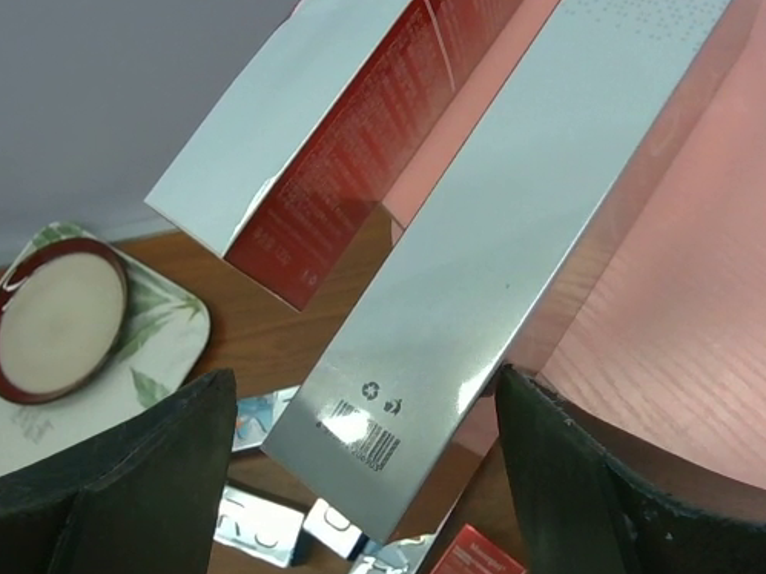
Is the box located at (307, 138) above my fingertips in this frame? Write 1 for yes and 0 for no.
1
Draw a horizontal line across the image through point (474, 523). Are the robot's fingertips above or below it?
above
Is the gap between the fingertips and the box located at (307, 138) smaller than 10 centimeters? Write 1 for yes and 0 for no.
1
